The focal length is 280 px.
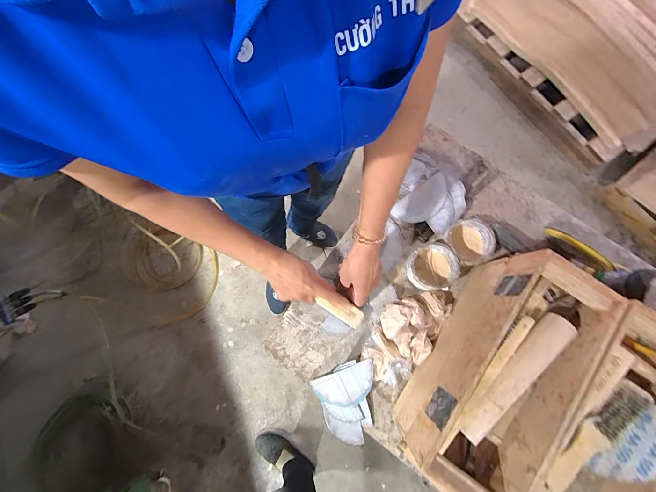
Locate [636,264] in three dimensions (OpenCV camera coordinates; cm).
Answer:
(59.1, 3.6, 53.1)

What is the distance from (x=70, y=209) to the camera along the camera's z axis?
1.247 meters

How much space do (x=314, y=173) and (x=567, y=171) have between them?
4.733ft

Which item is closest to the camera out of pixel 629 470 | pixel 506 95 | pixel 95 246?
pixel 629 470

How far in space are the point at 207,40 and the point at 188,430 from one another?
50.83 inches

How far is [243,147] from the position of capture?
212 millimetres

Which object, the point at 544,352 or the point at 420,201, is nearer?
the point at 544,352

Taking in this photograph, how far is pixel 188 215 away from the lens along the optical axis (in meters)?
0.370

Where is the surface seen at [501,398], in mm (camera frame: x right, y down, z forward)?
(218, 191, 348)

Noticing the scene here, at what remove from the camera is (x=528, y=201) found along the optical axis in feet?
1.822

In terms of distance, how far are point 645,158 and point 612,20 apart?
580mm

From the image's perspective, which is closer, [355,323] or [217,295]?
[355,323]

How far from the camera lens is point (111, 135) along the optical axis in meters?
0.188

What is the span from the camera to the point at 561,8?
3.881 ft

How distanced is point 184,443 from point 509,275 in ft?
4.032

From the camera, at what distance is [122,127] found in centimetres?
18.4

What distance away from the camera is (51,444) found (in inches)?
38.69

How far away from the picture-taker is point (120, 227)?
1.192 meters

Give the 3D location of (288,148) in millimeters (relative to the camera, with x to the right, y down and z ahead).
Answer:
(-32, -78, 222)

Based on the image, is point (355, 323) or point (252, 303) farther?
point (252, 303)

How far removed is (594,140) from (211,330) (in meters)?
1.752

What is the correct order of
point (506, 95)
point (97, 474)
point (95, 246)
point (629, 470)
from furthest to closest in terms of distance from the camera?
1. point (506, 95)
2. point (95, 246)
3. point (97, 474)
4. point (629, 470)

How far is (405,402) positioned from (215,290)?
0.926 metres
